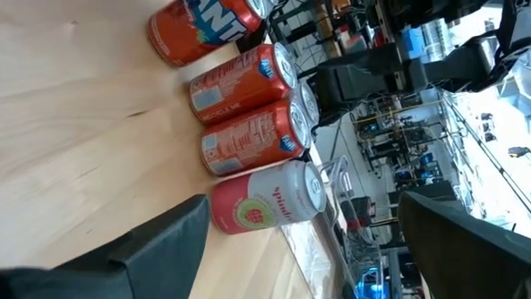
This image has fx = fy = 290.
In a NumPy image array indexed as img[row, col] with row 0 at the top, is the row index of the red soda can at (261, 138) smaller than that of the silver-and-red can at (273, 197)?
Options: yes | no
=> yes
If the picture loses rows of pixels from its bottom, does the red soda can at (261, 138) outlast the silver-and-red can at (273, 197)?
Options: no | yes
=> yes
